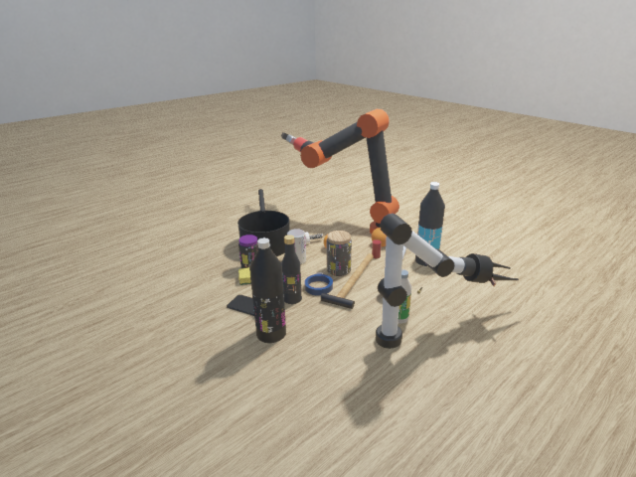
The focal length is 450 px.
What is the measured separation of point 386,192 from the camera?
1.793m

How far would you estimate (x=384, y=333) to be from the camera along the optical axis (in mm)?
1265

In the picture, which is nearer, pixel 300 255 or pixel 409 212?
pixel 300 255

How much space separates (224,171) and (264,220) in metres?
0.880

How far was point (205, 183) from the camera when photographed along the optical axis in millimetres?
2452

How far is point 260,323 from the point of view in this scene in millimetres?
1274

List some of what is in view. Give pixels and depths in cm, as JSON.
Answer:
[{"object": "pot", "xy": [266, 224], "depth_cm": 187.0}, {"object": "bottle", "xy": [291, 272], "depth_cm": 140.7}]

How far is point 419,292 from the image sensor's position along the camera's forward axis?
1.492 m

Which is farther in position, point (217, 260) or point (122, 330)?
point (217, 260)

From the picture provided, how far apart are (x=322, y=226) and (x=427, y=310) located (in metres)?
0.703

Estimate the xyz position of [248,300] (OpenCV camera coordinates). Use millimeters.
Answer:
(-224, 202, 1474)

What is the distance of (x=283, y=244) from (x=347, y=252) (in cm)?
29.3

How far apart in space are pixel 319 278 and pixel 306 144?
1.899ft

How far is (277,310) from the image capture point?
4.129 ft

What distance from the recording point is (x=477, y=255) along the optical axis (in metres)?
1.287

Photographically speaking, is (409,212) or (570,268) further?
(409,212)

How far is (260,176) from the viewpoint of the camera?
8.325 ft

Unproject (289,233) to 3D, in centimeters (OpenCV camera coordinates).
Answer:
(-10.3, -2.0, 164.6)
